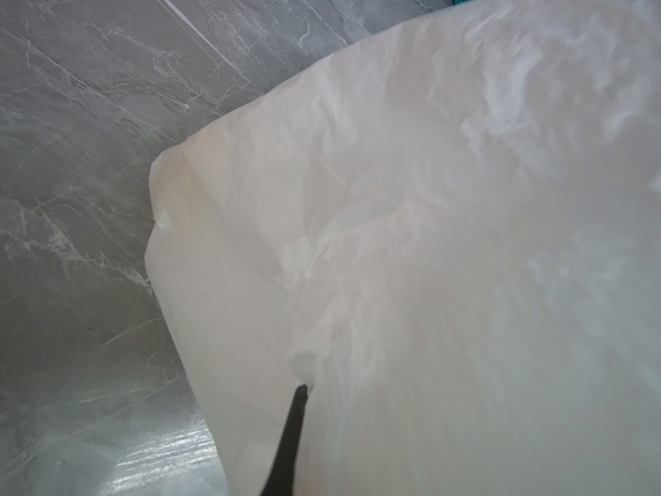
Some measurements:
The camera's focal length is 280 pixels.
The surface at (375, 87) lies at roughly 3.7 inches from the camera.
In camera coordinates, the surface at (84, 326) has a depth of 7.7 inches.
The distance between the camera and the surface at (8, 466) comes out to 6.7 inches.
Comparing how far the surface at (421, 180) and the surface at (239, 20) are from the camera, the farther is the surface at (239, 20).
